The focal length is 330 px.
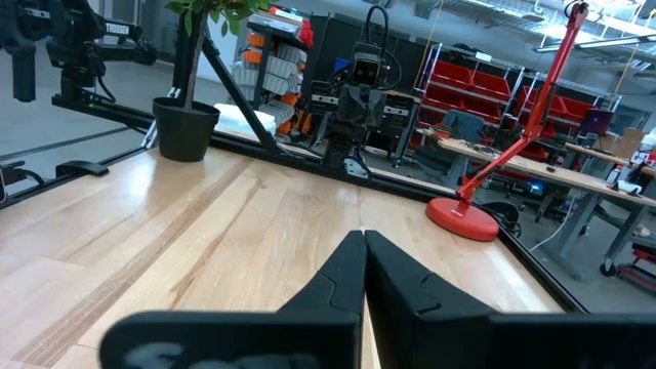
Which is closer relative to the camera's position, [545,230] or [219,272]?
[219,272]

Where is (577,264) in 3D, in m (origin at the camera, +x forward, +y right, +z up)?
(2.902, 2.190, -0.696)

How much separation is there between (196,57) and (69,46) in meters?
0.297

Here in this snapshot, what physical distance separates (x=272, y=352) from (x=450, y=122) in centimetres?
353.4

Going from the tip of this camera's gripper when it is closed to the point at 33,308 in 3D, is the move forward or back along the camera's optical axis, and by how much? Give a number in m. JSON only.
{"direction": "forward", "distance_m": 0.152}

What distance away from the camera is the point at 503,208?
0.767m

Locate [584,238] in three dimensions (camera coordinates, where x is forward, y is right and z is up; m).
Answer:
(3.474, 2.699, -0.552)

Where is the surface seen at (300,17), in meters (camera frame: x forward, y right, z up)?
(2.744, -0.240, 1.398)

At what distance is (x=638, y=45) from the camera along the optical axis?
4.263 metres

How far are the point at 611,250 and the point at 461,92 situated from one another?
2.266 meters

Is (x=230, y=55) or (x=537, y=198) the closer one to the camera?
(x=230, y=55)

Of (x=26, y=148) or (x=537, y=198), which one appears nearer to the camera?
(x=26, y=148)

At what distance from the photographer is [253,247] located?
42.2cm

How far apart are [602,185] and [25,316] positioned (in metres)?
3.274

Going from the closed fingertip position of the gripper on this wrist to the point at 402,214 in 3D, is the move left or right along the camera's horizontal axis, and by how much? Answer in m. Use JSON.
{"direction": "right", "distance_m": 0.134}

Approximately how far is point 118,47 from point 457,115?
3.089 metres

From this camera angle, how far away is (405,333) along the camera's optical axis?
0.209ft

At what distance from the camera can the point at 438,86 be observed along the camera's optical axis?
419.3 cm

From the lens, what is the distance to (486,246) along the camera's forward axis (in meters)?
0.620

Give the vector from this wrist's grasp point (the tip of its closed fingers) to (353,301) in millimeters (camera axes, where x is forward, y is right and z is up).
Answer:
(-48, -6, -3)

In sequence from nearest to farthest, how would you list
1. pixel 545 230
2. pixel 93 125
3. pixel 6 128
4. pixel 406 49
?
pixel 6 128, pixel 93 125, pixel 545 230, pixel 406 49

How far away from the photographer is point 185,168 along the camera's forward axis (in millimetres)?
593

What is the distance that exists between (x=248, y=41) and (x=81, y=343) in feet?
8.940

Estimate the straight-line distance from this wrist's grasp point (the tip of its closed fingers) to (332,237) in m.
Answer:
0.395

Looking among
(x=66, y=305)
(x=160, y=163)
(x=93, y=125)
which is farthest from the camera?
(x=93, y=125)

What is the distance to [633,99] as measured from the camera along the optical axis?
4.375 meters

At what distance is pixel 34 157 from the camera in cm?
233.7
